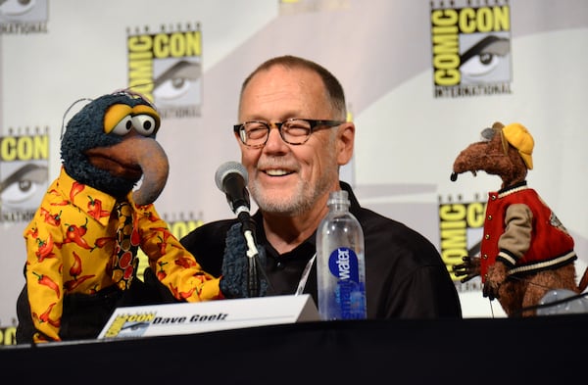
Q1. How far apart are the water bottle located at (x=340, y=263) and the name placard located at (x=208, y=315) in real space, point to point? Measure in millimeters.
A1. 225 mm

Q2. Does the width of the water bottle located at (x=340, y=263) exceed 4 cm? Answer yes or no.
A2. Yes

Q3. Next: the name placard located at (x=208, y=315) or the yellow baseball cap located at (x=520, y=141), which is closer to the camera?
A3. The name placard

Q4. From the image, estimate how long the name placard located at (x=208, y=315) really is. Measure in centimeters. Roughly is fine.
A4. 25 cm

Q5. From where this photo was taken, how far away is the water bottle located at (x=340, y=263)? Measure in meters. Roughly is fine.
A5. 1.70 m

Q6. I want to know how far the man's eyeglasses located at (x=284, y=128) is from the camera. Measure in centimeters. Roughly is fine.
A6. 215 cm

